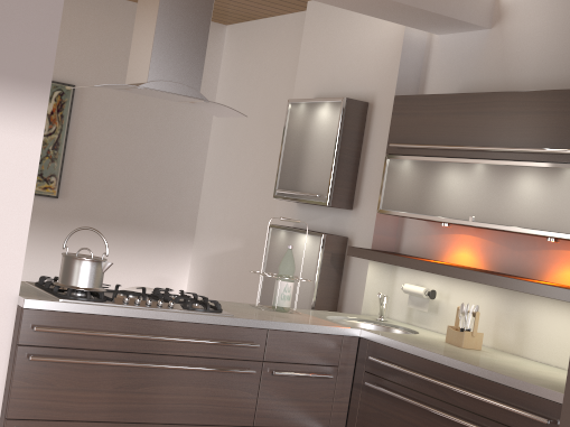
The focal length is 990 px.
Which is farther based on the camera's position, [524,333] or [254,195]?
[254,195]

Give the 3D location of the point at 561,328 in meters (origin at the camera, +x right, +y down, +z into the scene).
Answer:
(1.18, 0.49, 4.31)

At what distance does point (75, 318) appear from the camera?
389 centimetres

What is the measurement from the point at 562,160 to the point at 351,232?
65.9 inches

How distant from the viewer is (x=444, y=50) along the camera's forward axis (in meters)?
5.23

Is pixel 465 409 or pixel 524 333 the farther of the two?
pixel 524 333

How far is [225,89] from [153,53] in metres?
3.23

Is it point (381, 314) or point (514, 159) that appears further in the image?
point (381, 314)

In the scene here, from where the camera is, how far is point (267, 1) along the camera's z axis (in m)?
6.38

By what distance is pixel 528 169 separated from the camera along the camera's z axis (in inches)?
164

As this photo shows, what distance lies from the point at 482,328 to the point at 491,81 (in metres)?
1.20

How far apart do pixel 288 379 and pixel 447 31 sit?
201cm

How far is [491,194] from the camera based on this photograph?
4343 mm

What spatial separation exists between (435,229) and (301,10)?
2.09 meters

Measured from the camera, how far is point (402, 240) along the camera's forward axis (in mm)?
5321

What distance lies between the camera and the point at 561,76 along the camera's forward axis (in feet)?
14.8

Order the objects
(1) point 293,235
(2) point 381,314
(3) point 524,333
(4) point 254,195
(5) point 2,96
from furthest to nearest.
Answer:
(4) point 254,195 > (1) point 293,235 > (2) point 381,314 > (3) point 524,333 > (5) point 2,96

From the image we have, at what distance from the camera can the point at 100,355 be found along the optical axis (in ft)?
13.0

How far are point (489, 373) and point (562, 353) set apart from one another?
0.59 meters

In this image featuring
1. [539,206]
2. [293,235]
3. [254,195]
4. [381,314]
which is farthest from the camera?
[254,195]

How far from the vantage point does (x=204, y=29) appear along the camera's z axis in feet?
13.9

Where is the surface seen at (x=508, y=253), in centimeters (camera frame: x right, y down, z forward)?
(103, 19, 464)

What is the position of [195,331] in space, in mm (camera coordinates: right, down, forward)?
(-377, 493, 4161)
